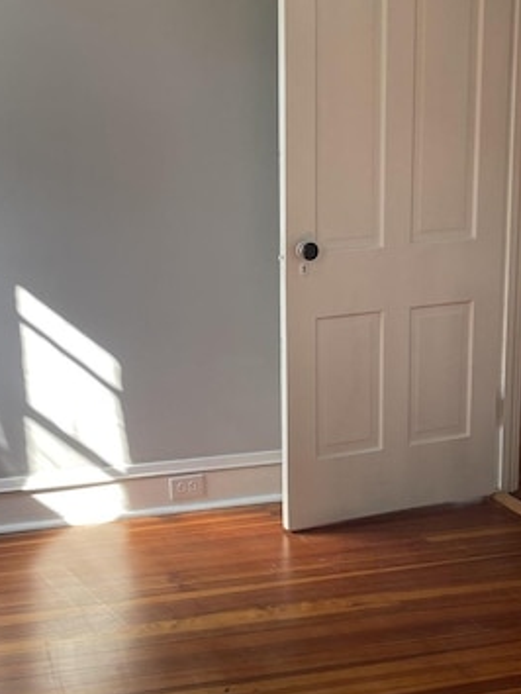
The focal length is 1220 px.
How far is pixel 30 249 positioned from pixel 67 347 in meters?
0.37

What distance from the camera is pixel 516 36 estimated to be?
4.29 meters

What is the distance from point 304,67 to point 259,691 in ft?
6.49

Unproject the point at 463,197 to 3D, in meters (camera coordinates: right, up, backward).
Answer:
(0.69, 0.51, -4.31)

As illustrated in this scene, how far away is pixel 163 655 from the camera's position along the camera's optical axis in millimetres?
3322

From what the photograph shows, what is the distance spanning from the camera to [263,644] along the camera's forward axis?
340 cm

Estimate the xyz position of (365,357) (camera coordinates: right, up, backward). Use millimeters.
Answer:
(358, -40, -4260)

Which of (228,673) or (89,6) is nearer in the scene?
(228,673)

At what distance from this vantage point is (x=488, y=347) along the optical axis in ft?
14.6

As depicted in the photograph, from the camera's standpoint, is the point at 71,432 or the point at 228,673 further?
the point at 71,432

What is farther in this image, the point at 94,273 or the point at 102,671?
the point at 94,273

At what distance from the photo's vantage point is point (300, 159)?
4.02 m

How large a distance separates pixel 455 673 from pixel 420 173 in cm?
176

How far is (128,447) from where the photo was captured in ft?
14.4

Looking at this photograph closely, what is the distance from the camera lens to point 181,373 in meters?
4.39

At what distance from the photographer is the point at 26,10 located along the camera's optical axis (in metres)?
4.02

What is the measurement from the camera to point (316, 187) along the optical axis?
4.07m

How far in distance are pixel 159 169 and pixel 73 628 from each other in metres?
1.63

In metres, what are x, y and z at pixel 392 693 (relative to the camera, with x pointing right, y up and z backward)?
(0.34, -0.89, -3.13)

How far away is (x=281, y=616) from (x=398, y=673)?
47 cm

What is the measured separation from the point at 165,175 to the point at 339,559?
144 cm
